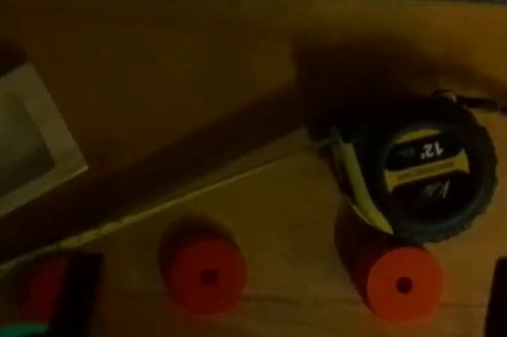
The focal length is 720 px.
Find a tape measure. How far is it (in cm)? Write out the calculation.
Location: (412, 154)
Endpoints: (349, 197), (492, 142)
Apparent size = √((492 − 349)² + (197 − 142)²) = 153 px
True size ≈ 6.3 cm
Distance from the camera = focal length × true size ÷ apparent size = 720 × 6.3 ÷ 153 = 29.6 cm
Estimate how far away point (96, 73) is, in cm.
33.2
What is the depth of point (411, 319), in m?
0.331
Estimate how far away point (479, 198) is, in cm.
30.8
